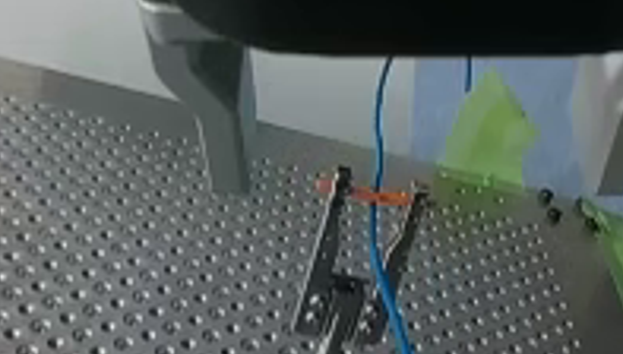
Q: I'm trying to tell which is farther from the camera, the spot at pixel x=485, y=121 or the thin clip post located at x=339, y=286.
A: The spot at pixel x=485, y=121, I'd say.
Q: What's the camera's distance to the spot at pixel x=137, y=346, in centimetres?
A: Looks like 47.3 cm.
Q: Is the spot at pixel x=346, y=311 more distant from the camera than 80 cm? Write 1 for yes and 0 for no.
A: 0
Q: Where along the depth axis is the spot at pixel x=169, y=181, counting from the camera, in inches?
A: Looks like 24.4 in.
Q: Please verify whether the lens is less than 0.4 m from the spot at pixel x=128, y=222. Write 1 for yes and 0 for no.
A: 0
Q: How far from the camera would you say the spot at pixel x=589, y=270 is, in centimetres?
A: 65.5 cm or so.
